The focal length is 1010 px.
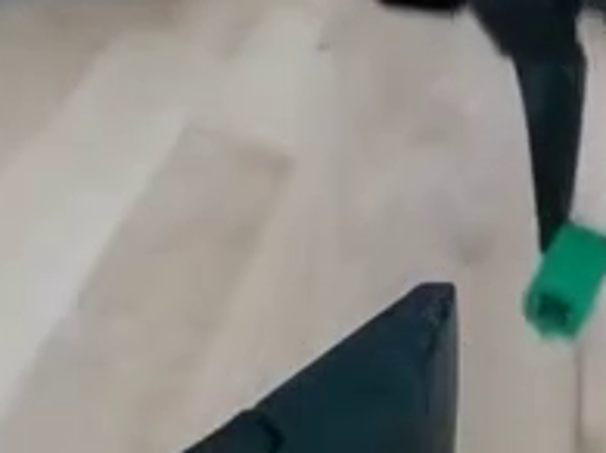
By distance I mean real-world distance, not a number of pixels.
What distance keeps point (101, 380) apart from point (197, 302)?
0.05 metres

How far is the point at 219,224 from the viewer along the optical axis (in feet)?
1.34

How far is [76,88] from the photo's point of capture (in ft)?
1.45

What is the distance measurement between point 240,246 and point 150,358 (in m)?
0.07

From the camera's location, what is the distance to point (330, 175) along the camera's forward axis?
45.1 centimetres

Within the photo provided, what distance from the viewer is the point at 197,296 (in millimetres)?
381

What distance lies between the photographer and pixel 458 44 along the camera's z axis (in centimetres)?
56.4

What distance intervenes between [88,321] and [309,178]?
0.400 feet

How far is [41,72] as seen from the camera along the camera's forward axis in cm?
44.3

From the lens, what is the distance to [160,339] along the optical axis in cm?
36.3

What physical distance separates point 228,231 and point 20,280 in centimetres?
7.9

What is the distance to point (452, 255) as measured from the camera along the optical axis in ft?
1.43

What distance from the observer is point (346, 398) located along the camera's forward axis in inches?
3.14

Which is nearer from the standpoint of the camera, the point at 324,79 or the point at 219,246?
the point at 219,246

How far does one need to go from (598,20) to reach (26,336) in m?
0.44

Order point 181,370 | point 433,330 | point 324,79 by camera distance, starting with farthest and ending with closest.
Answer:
point 324,79
point 181,370
point 433,330

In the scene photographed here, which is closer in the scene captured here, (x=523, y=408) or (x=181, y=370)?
(x=181, y=370)

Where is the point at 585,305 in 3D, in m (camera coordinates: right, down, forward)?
(0.074, 0.021, 0.260)

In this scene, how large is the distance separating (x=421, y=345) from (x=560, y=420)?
1.042 feet

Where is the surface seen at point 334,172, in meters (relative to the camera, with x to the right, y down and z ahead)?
(0.015, -0.024, 0.453)

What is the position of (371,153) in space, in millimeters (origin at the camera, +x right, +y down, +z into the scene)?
(33, -34, 471)

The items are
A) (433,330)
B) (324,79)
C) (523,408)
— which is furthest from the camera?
(324,79)
